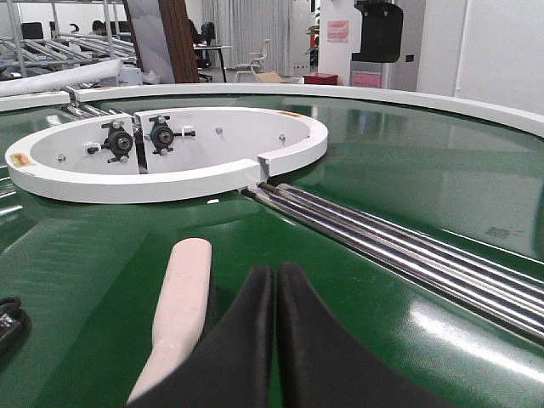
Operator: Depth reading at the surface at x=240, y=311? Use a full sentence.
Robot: From where the picture was taken, the surface at x=240, y=311 is about 91mm away.
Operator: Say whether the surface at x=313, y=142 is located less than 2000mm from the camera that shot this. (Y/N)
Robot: Y
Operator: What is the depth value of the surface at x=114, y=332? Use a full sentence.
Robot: Judging by eye, the surface at x=114, y=332 is 371mm from the camera.
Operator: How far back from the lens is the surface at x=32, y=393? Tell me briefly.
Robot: The surface at x=32, y=393 appears at a camera distance of 311mm.
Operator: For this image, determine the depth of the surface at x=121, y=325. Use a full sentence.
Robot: The estimated depth of the surface at x=121, y=325 from the camera is 379mm.
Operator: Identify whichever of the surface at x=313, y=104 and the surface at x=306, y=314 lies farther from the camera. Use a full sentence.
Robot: Comparing the surface at x=313, y=104 with the surface at x=306, y=314, the object at greater depth is the surface at x=313, y=104.
